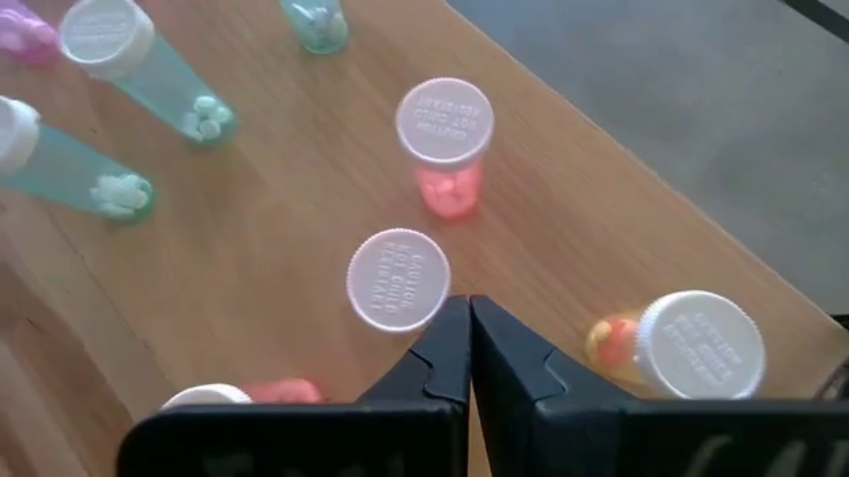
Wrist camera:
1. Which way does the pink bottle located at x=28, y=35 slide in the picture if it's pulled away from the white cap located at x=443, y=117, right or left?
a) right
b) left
b)
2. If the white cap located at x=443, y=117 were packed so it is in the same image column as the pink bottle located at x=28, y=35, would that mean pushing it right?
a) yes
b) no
b)
